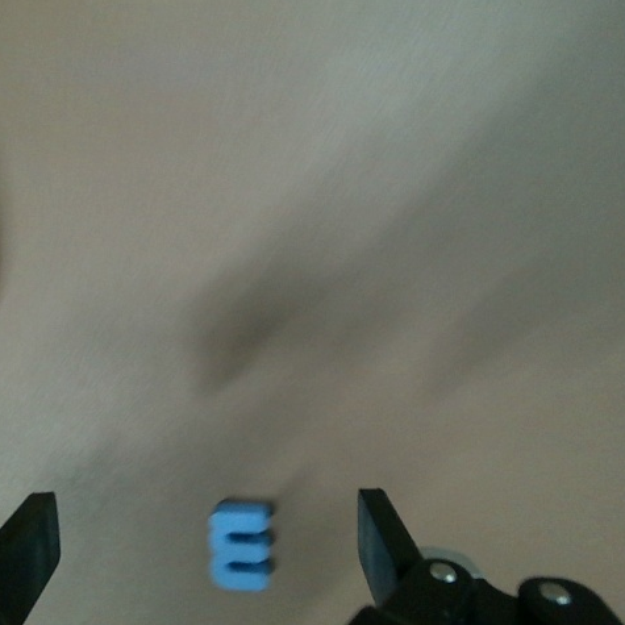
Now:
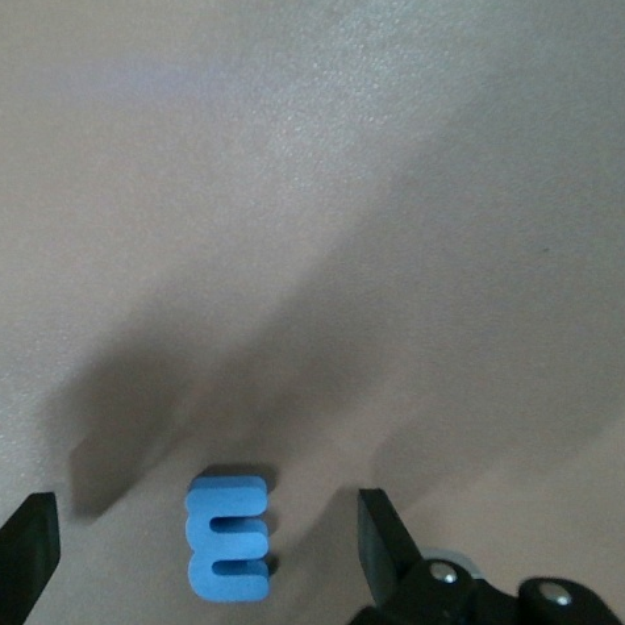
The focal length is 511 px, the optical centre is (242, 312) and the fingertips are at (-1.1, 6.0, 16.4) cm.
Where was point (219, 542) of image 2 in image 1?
[231, 550]
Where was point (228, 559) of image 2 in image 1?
[238, 562]
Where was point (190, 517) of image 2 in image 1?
[211, 532]
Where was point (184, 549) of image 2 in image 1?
[205, 553]
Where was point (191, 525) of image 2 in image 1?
[211, 537]
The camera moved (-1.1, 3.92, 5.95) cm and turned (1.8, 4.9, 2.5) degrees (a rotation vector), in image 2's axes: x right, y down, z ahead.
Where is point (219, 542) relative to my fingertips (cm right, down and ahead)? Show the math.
Match in image 1: (231, 550)
Lens distortion: small
Corrected for the turn = (231, 550) rotated by (-1.8, -4.9, -2.5) degrees = (198, 572)
Parallax in y = 572 - 542 = 30 px
Pixels from centre = 572 - 312 = 260 px
Depth = (focal length × move down - pixels from centre × move ahead) / parallax = (511 × 3.92 - 260 × 5.95) / 30 = (2003.12 - 1547) / 30 = 456.12 / 30 = 15.2 cm
Right of the camera = (x - centre x) × depth / focal length = (219 - 242) × 15.2 / 511 = -0.7 cm
Down from the camera = (y - centre y) × depth / focal length = (542 - 312) × 15.2 / 511 = 6.8 cm
From the fingertips = (right, down, depth) - fingertips = (-0.7, 6.8, 15.2) - (-1.1, 6.0, 16.4) = (0.4, 0.8, -1.2) cm
If I closed now, would that point be between the fingertips? yes
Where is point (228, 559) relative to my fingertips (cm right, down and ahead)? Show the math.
Match in image 1: (238, 562)
Lens distortion: small
Corrected for the turn = (238, 562) rotated by (-1.8, -4.9, -2.5) degrees = (205, 584)
Parallax in y = 584 - 559 = 25 px
Pixels from centre = 584 - 312 = 272 px
Depth = (focal length × move down - pixels from centre × move ahead) / parallax = (511 × 3.92 - 272 × 5.95) / 25 = (2003.12 - 1618.4) / 25 = 384.72 / 25 = 15.4 cm
Right of the camera = (x - centre x) × depth / focal length = (228 - 242) × 15.4 / 511 = -0.4 cm
Down from the camera = (y - centre y) × depth / focal length = (559 - 312) × 15.4 / 511 = 7.4 cm
From the fingertips = (right, down, depth) - fingertips = (-0.4, 7.4, 15.4) - (-1.1, 6.0, 16.4) = (0.7, 1.4, -1.0) cm
If I closed now, would that point be between the fingertips? maybe
